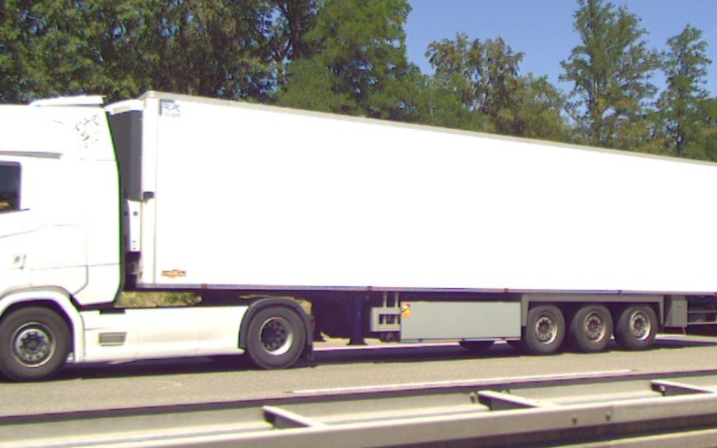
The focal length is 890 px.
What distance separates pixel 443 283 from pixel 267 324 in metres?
3.59

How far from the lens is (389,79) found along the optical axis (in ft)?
128

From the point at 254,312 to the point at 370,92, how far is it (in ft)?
79.8

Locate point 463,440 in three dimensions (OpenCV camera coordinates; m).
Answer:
(0.49, 0.96, 4.11)

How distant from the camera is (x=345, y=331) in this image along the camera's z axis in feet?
50.8

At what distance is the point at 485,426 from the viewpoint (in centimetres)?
406

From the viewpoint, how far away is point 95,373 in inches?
511

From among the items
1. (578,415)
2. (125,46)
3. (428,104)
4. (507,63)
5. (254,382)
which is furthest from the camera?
(507,63)

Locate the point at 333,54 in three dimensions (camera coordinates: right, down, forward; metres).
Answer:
(-1.09, -7.29, 40.36)

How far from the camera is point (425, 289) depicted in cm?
1649

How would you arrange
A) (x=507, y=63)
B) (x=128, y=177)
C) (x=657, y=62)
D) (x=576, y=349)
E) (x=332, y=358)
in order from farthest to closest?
1. (x=507, y=63)
2. (x=657, y=62)
3. (x=576, y=349)
4. (x=332, y=358)
5. (x=128, y=177)

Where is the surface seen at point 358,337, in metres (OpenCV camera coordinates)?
(0.01, 1.90, 15.47)

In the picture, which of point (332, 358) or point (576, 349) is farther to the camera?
point (576, 349)

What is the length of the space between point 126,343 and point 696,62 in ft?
163

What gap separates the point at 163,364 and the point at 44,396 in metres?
3.60

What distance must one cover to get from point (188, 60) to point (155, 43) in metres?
2.59

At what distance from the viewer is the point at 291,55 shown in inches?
1726

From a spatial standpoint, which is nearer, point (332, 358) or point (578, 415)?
point (578, 415)

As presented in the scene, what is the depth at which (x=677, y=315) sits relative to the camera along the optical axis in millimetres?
19568

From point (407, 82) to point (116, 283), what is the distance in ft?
90.7

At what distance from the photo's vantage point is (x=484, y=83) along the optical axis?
228 ft

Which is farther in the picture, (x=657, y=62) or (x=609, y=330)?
(x=657, y=62)

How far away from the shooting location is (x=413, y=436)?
12.6 feet
